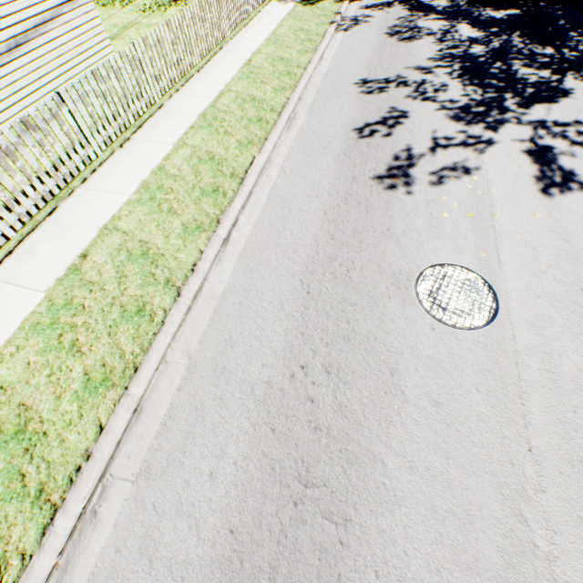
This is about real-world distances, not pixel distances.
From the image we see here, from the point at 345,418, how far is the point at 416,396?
895 mm

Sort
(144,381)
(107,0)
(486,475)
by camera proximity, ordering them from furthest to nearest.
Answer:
(107,0) > (144,381) > (486,475)

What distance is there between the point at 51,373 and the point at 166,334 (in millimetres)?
1410

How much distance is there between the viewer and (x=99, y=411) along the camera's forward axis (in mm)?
3354

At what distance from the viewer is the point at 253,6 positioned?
11742mm

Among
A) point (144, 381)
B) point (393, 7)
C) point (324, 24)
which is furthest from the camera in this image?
point (393, 7)

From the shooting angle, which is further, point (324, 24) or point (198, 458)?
point (324, 24)

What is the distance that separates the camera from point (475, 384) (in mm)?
3512

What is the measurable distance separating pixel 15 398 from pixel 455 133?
9.06m

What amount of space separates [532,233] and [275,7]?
1363 centimetres

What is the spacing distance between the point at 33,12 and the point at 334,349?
10.7 m

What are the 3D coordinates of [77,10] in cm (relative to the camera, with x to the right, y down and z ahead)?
(-594, -781, 810)

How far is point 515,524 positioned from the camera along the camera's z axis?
279 centimetres

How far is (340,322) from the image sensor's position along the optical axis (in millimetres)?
4027

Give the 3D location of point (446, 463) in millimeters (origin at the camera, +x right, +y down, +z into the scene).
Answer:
(1638, 1811, 3074)

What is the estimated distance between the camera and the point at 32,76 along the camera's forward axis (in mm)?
7367

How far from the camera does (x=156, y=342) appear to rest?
12.5ft

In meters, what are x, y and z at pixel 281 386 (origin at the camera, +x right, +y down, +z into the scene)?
(-0.12, 1.16, 3.56)

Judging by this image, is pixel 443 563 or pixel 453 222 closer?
pixel 443 563

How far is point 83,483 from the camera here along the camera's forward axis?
9.75ft

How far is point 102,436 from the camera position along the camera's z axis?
321 cm

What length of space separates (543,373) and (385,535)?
267 centimetres

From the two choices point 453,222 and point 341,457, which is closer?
point 341,457
